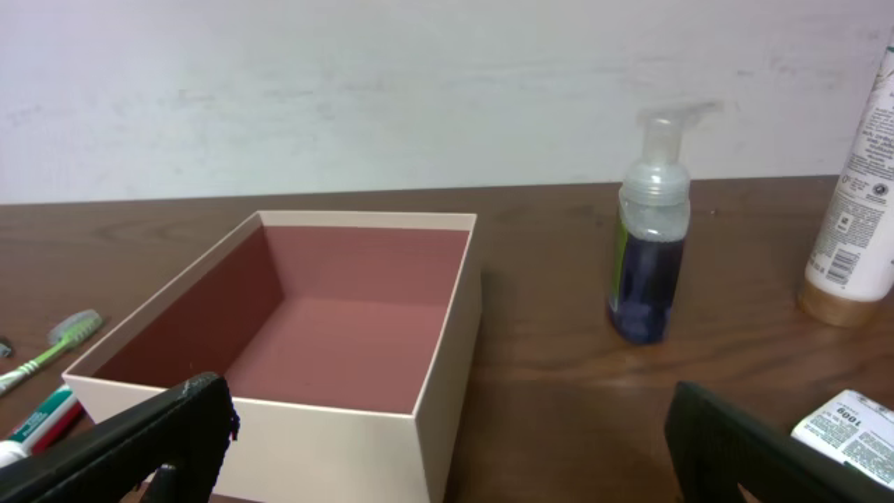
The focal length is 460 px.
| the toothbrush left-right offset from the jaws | left by 31.6 centimetres |
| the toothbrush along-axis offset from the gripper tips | 25.0 centimetres |
